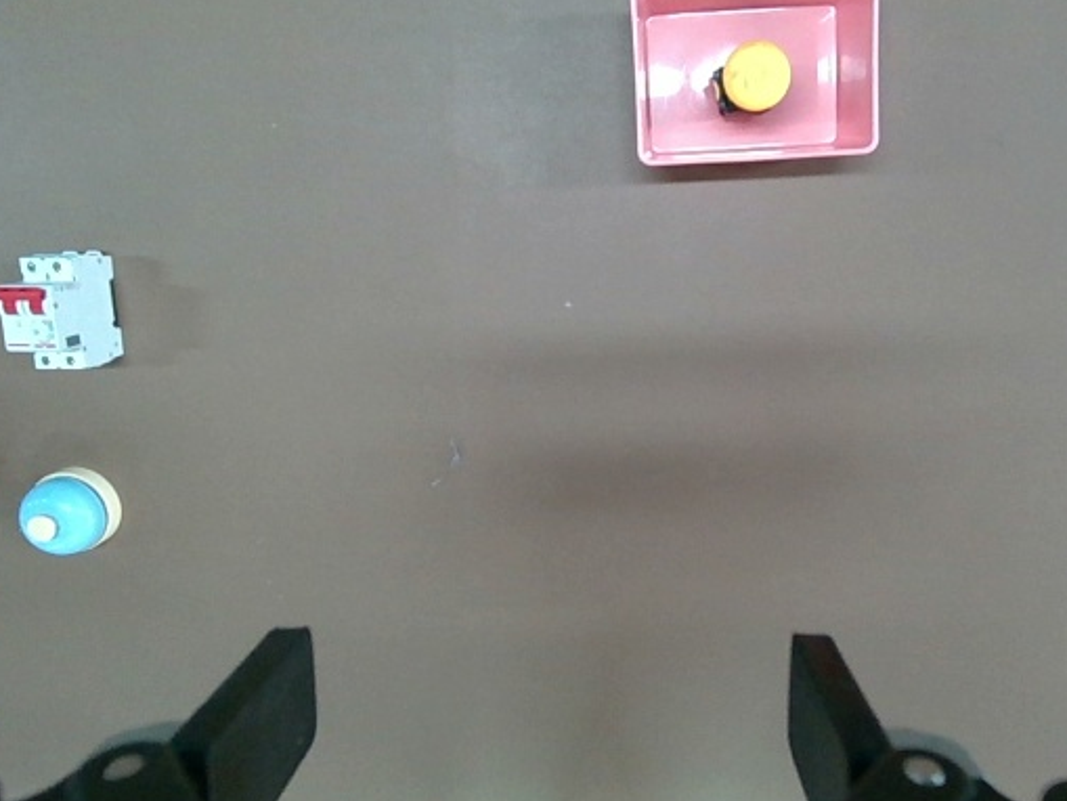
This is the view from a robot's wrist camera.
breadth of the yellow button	4 cm
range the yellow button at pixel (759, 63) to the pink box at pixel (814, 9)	10 cm
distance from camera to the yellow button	46 cm
